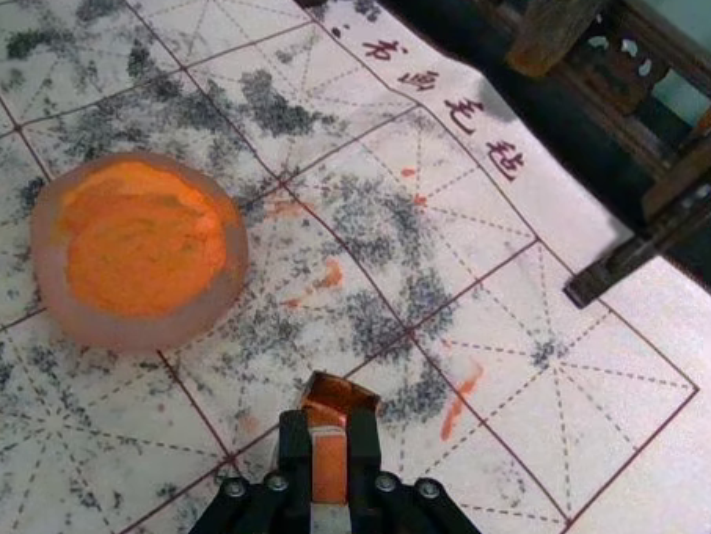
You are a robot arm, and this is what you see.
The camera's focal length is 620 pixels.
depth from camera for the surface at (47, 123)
Approximately 0.304 m.
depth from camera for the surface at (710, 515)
Approximately 0.277 m.
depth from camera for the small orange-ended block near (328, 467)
Approximately 0.152 m.
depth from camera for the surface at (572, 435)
Approximately 0.282 m.
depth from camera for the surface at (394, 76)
Approximately 0.376 m.
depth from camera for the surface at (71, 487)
Approximately 0.225 m.
